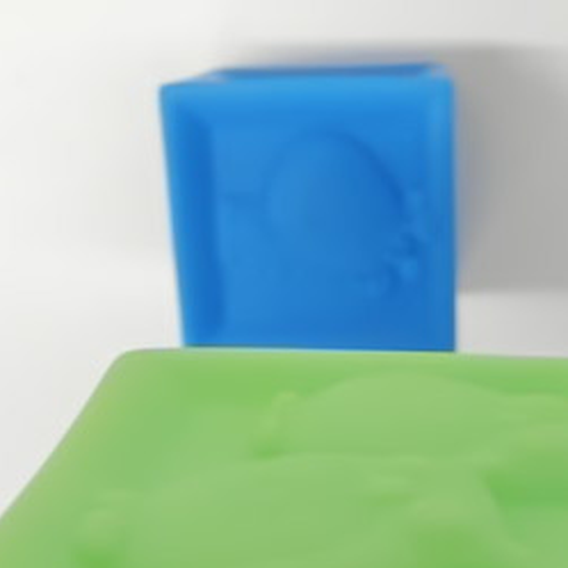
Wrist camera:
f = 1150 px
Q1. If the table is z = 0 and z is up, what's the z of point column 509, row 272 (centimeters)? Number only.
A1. 0.0

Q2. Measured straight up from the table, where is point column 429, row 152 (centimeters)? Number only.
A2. 4.9

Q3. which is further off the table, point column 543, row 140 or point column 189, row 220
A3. point column 189, row 220

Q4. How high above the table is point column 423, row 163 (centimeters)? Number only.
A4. 4.9

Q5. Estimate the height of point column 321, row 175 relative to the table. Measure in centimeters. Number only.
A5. 4.9

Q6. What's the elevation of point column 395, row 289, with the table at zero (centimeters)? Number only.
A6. 4.8

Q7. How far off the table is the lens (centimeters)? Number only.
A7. 26.8

